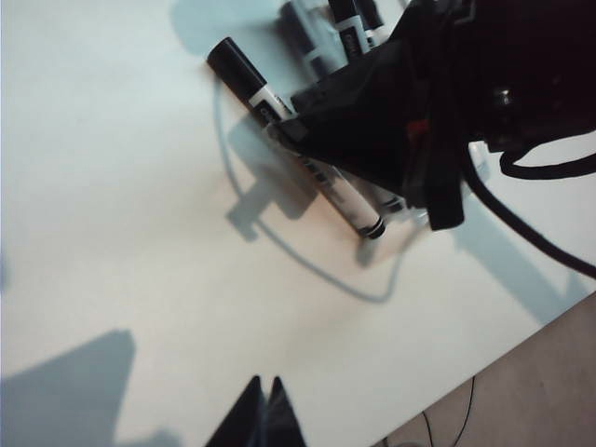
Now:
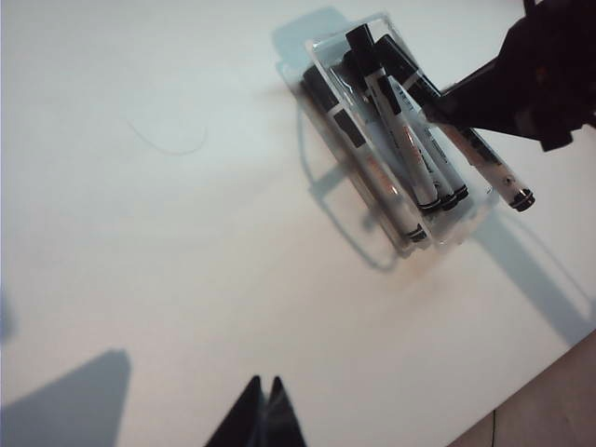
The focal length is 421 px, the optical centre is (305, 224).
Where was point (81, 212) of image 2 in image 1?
[69, 138]
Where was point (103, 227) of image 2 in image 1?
[94, 156]
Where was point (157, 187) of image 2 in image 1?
[152, 117]
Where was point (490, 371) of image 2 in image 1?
[485, 327]
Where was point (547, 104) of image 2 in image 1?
moved
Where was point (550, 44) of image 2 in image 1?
moved
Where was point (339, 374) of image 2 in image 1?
[337, 323]
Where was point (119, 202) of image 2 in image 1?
[111, 130]
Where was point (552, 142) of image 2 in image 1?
moved
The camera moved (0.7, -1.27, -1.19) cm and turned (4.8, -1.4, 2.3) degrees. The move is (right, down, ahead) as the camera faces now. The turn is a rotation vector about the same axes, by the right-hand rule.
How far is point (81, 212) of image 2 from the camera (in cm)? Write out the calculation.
In image 1: (69, 138)
Lens distortion: small
Without the rotation = (69, 138) rotated by (-4.8, 1.4, -2.3) degrees = (83, 184)
Parallax in y = 184 - 212 = -28 px
Pixels from centre = 184 - 224 = -40 px
Depth = (focal length * move down - pixels from centre * move ahead) / parallax = (421 * (-1.27) - (-40) * (-1.19)) / (-28) = (-534.67 - 47.6) / (-28) = -582.27 / (-28) = 20.8 cm
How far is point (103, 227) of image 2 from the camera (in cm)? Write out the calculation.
In image 1: (94, 156)
Lens distortion: small
Without the rotation = (94, 156) rotated by (-4.8, 1.4, -2.3) degrees = (107, 200)
Parallax in y = 200 - 227 = -27 px
Pixels from centre = 200 - 224 = -24 px
Depth = (focal length * move down - pixels from centre * move ahead) / parallax = (421 * (-1.27) - (-24) * (-1.19)) / (-27) = (-534.67 - 28.56) / (-27) = -563.23 / (-27) = 20.9 cm
